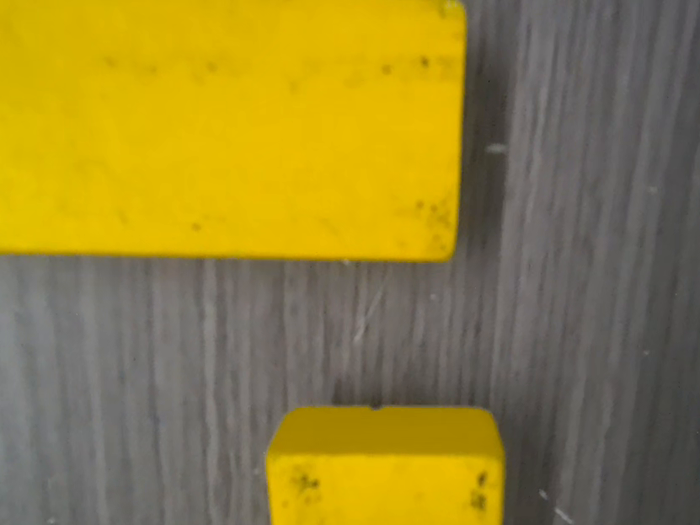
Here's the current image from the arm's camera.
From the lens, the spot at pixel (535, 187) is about 3.5 in away.
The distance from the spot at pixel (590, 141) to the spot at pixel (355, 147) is 1.6 in.
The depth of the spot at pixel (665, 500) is 3.6 in.
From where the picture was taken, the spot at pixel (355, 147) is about 2.8 in away.
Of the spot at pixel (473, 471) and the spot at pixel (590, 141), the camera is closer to the spot at pixel (473, 471).
